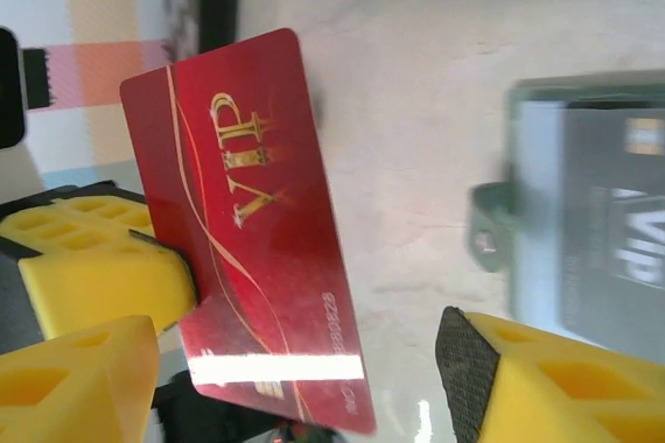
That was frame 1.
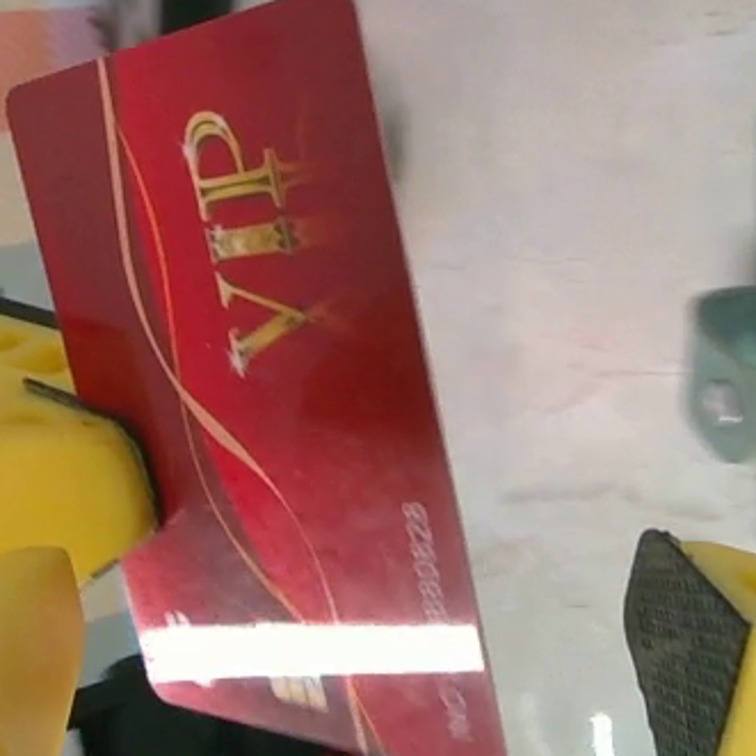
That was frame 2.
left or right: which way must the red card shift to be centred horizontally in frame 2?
Right
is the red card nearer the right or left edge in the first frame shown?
Left
